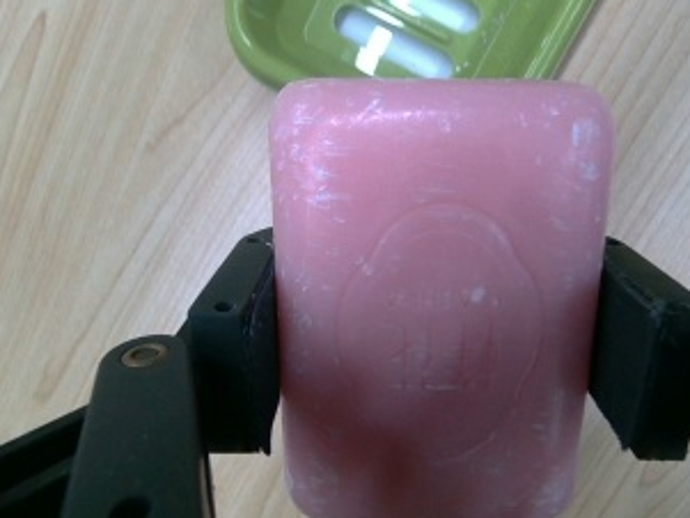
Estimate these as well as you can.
Estimate depth: the spot at <638, 19>. Report lengths in m. Round it. about 0.16 m
Give the 3D distance separating the spot at <324, 427> and the spot at <510, 205>. Report lengths in m. Round it. about 0.05 m
In this photo, does the pink soap bar @ <438, 326> lie less than 0.1 m from the point the shot was taken from? (Y/N) Y
